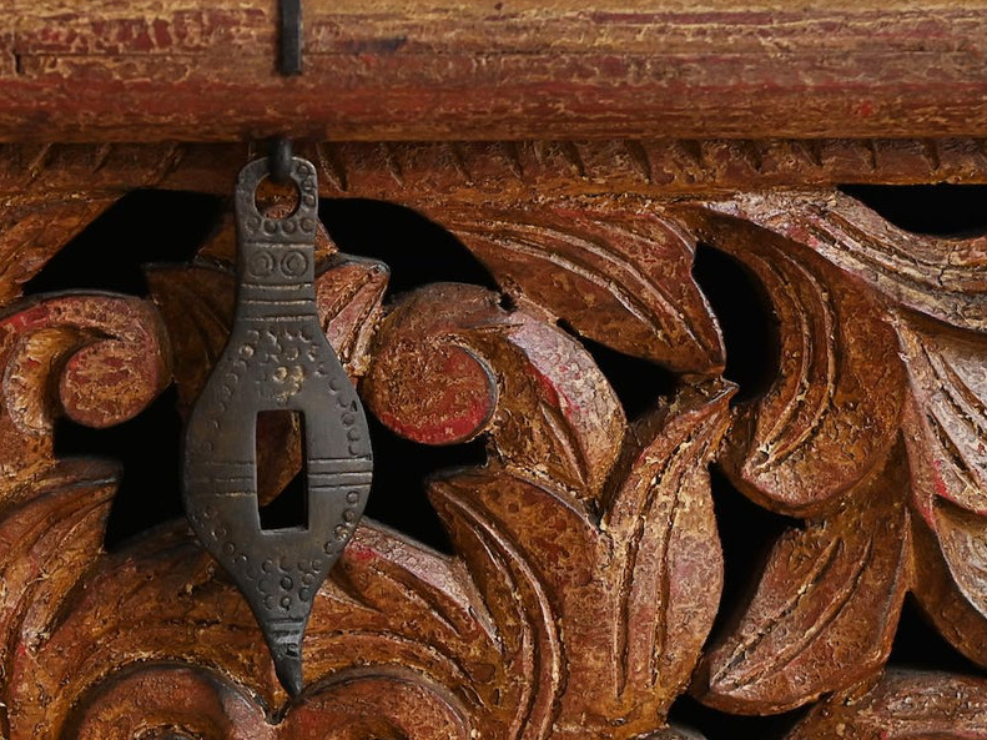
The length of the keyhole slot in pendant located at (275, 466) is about 3.3 cm.
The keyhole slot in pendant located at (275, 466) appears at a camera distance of 76.7 cm.
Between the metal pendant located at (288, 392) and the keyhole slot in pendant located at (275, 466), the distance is 4.2 cm.
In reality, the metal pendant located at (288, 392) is 4.5 cm wide.
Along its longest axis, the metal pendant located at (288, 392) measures 13.8 cm.
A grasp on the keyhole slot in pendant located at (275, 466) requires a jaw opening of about 1.5 cm.
